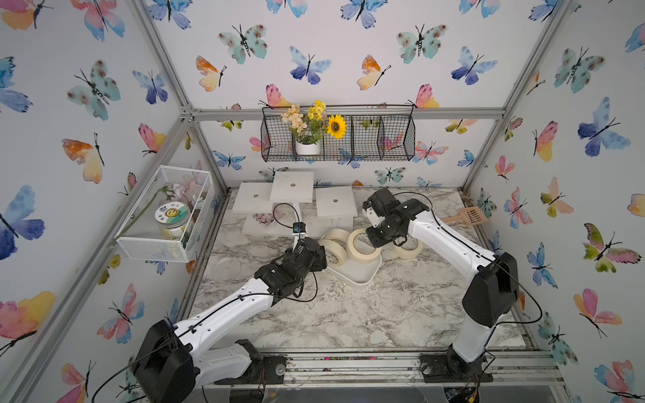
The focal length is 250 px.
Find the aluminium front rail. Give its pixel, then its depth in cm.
(527, 368), 76.6 cm
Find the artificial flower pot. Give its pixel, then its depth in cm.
(308, 135), 94.4 cm
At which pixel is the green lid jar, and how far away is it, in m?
(171, 217), 0.656 m
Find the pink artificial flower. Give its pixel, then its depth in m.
(265, 218), 0.988 m
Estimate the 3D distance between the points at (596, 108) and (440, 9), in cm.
49.0
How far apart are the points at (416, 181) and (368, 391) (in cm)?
89.9
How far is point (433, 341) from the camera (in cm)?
80.8
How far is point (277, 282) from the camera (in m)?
0.556
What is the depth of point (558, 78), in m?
0.751
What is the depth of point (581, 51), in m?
0.677
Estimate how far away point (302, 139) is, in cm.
94.6
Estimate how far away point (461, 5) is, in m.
0.727
